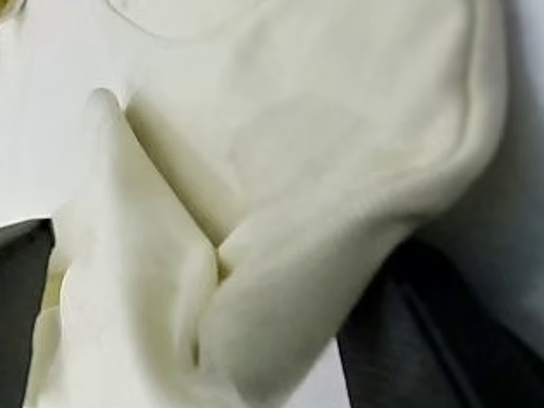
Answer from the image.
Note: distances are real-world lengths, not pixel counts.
So how far is the spot at (x=383, y=2) from the spot at (x=128, y=283)? Tell me briefly. Answer: Close to 6.7 cm.
How do the spot at (x=253, y=350) and the spot at (x=128, y=283) compare, which is closer to the camera? Tell me briefly. Answer: I'd say the spot at (x=253, y=350).
farther from camera: the spot at (x=462, y=111) or the spot at (x=281, y=97)? Tell me briefly. Answer: The spot at (x=281, y=97) is further away.
Tell me if the spot at (x=314, y=40) is beyond 20 cm from the camera. Reply YES or NO. Answer: NO
Measure the spot at (x=295, y=105) to the spot at (x=253, y=350), straight line. Tell me briefly. Answer: About 4.1 cm apart.
